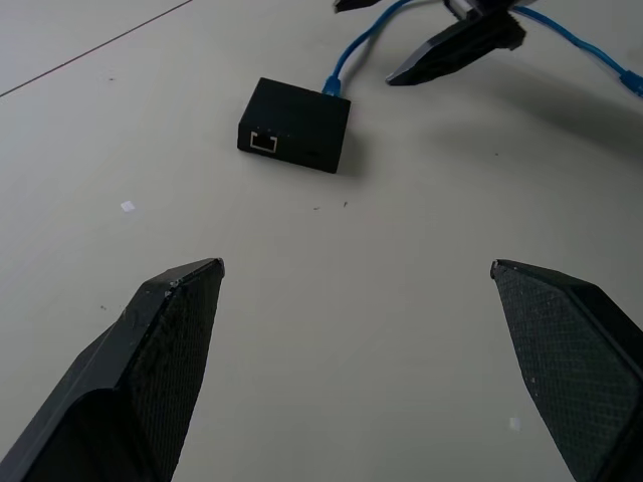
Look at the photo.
Find the box. Give the pixel, then the depth in cm. (Use 'null' if it's out of view.)
(296,123), 22.4 cm
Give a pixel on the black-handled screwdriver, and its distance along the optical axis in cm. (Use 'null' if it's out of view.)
null
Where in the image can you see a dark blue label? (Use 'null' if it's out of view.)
null
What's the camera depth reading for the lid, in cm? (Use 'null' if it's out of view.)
null
